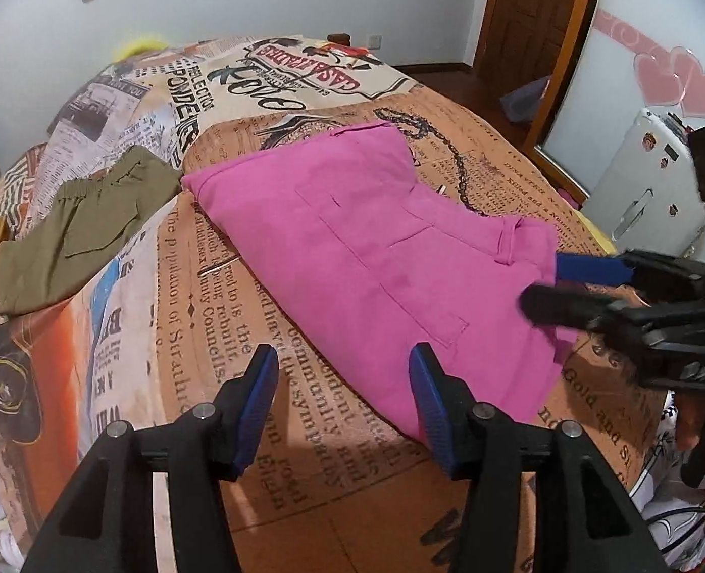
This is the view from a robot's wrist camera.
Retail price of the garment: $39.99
Which is the closer of the two, point (x=245, y=437) or the bed at (x=309, y=444)? Format: JSON
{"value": "point (x=245, y=437)"}
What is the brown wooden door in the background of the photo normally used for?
A door is normally used to close off or give access to a room or other space.
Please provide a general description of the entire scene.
A pink garment lies on a surface covered with newspaper-print fabric, with an olive-green garment to its left. Black gripper jaws with dark blue tips extend into view from the bottom and the right. A wooden door, a pale wall and a white object decorated with small stickers are visible in the background.
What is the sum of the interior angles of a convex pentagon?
540 degrees
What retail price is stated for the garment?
The stated retail price of the garment is $39.99.
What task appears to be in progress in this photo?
Handling clothing, possibly folding it
